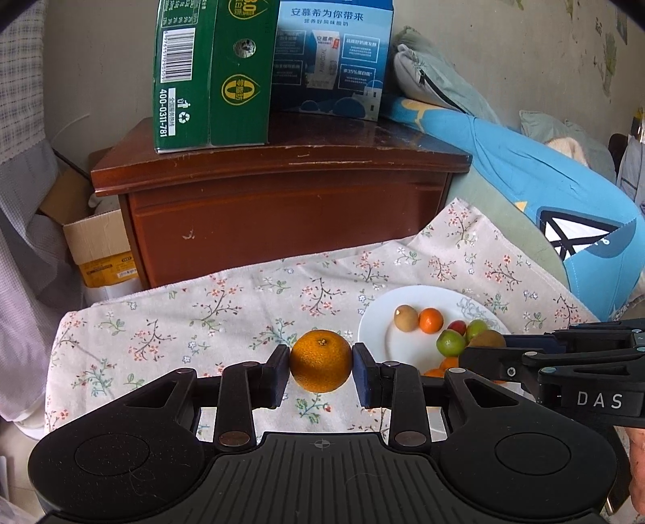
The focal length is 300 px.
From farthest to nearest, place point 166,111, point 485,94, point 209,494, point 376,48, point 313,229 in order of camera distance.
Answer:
1. point 485,94
2. point 376,48
3. point 313,229
4. point 166,111
5. point 209,494

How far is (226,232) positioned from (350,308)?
17.2 centimetres

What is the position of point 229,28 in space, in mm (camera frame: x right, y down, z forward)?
(-84, -223, 189)

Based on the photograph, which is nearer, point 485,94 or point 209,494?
point 209,494

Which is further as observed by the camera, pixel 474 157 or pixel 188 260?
pixel 474 157

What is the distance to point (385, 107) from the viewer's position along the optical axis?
1.816ft

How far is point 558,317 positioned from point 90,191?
34.95 inches

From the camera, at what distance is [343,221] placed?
1.311 ft

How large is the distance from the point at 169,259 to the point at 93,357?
14.8 centimetres

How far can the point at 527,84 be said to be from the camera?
764 mm

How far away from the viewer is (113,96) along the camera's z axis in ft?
1.48

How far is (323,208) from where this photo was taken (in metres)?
0.37

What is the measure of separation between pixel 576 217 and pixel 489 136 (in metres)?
0.18

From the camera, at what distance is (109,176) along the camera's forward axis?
0.23m

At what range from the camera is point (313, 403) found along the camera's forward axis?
0.26 meters

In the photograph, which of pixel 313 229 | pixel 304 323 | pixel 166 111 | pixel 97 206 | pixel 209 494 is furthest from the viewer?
pixel 97 206

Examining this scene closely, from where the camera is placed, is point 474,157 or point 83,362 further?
point 474,157

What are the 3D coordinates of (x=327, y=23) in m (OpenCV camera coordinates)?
(0.008, -0.452, 0.392)

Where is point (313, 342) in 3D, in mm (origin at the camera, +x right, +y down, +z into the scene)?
(-5, 32, 148)

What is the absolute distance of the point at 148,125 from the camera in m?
0.40

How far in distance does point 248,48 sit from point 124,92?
489mm

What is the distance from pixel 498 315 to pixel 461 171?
0.22 meters

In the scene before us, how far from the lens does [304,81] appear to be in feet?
1.53
